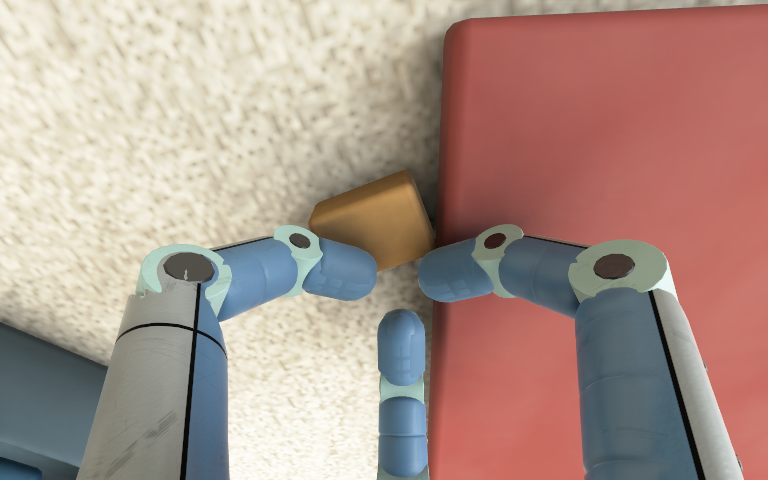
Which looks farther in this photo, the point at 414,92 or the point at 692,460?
the point at 414,92

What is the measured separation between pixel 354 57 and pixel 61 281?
163 millimetres

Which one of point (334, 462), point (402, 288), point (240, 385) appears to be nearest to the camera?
point (402, 288)

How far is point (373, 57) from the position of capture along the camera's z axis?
0.357 feet

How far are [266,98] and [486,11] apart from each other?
0.074m

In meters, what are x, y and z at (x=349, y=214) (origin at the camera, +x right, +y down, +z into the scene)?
(-0.012, -0.009, 0.117)

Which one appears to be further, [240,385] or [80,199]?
[240,385]

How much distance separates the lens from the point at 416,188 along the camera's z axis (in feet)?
0.402

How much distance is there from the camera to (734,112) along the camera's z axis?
0.315ft

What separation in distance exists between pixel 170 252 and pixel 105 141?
0.080 metres

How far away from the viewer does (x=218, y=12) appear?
0.103m

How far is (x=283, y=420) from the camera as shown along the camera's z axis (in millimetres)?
206

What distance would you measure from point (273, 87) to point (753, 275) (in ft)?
0.598

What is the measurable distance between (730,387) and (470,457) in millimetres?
125

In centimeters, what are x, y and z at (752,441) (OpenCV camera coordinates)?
(19.0, 10.4, 17.7)

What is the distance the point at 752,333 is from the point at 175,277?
206mm

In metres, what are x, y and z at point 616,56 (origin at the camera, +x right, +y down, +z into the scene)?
(0.061, -0.048, 0.089)

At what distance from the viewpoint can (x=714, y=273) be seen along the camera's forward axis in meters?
0.124

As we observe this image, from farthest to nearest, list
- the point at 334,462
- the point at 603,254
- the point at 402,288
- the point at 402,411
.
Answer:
1. the point at 334,462
2. the point at 402,288
3. the point at 402,411
4. the point at 603,254

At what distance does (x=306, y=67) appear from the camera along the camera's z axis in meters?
0.110

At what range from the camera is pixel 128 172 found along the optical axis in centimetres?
12.9

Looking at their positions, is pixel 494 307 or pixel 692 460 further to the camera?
pixel 494 307

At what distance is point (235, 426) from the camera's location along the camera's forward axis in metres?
0.210
